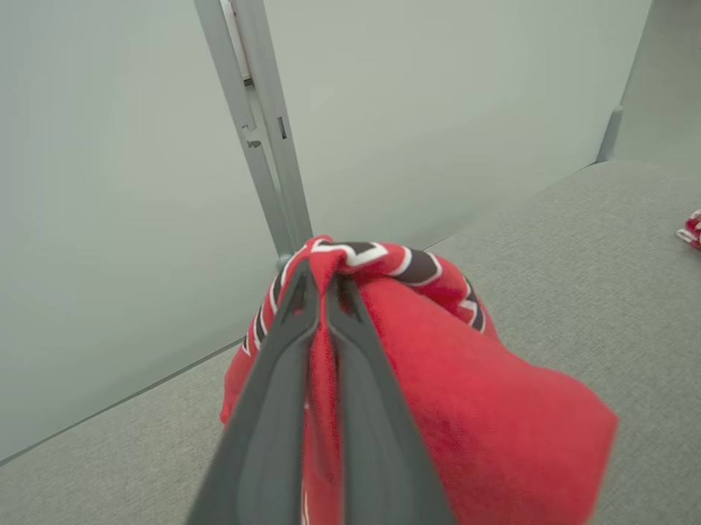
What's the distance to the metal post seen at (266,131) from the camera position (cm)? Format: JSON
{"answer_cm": 52.5}
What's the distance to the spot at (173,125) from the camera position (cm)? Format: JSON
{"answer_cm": 45.3}
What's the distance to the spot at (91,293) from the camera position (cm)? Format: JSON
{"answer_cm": 52.0}
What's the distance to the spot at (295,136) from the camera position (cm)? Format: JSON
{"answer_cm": 54.5}
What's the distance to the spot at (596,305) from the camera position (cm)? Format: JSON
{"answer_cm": 39.0}
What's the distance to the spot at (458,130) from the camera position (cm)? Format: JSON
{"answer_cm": 71.1}
